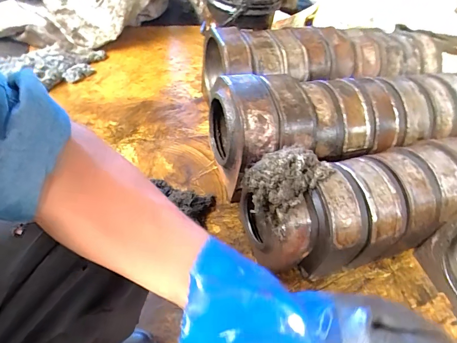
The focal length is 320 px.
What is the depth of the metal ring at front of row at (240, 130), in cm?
90.3
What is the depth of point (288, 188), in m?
0.646
